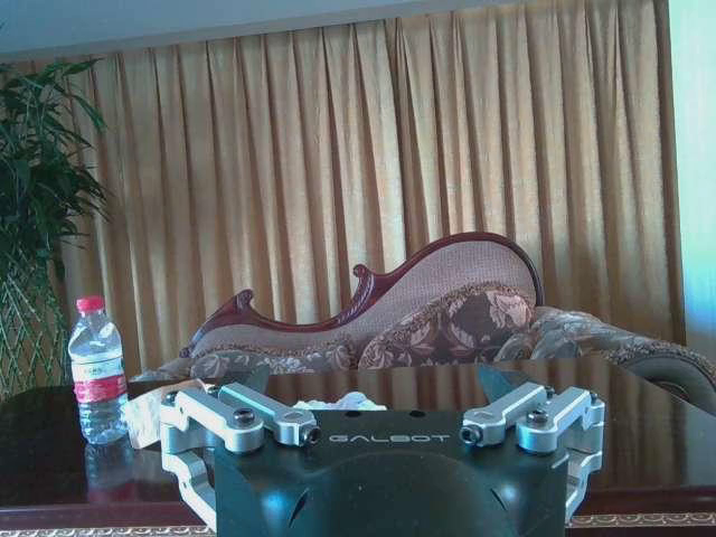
(1) Where along the depth axis is pixel (371, 321), counting from the camera? Use a full sentence.
Solution: The distance between the camera and pixel (371, 321) comes out to 2.01 m.
(2) How far is pixel (130, 489) from me, looking through this camera? Tell me briefly.
Solution: The depth of pixel (130, 489) is 0.48 m.
(3) the depth at pixel (615, 388)? Use a full sentence.
Solution: From the viewpoint of this photo, pixel (615, 388) is 0.67 m away.
(4) distance camera pixel (303, 203)
Tell me briefly.
Solution: The photo places pixel (303, 203) at a depth of 2.59 m.
(5) depth from camera for pixel (312, 59)
Tell me briefly.
Solution: The distance between the lens and pixel (312, 59) is 2.55 m.
(6) What's the 3D distance pixel (312, 59) to pixel (53, 178)? Tell me briefly.
Solution: From pixel (312, 59) to pixel (53, 178) it is 1.51 m.
